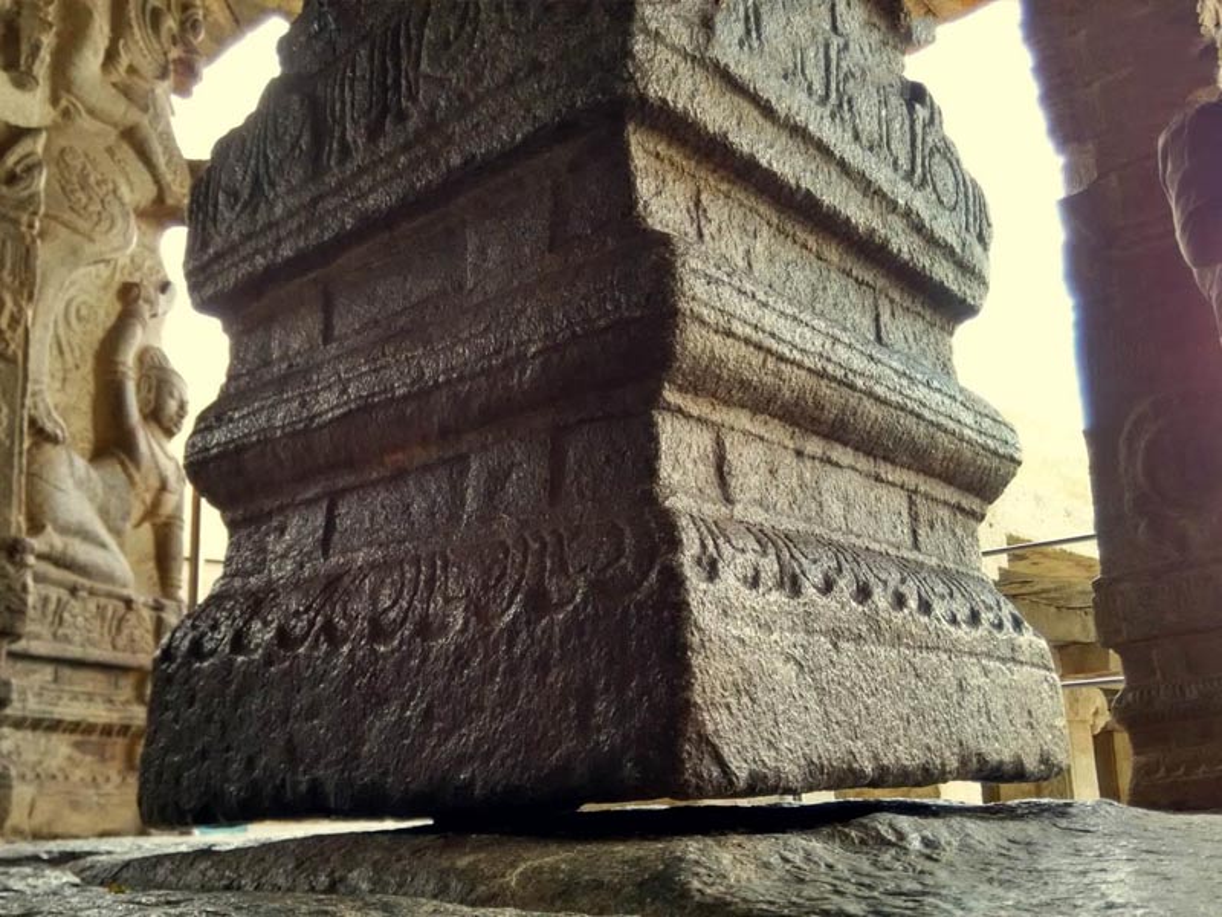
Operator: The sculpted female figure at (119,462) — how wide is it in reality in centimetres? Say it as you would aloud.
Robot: Thirty-six centimetres.
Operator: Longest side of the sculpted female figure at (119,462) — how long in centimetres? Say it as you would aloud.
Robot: Seventy centimetres.
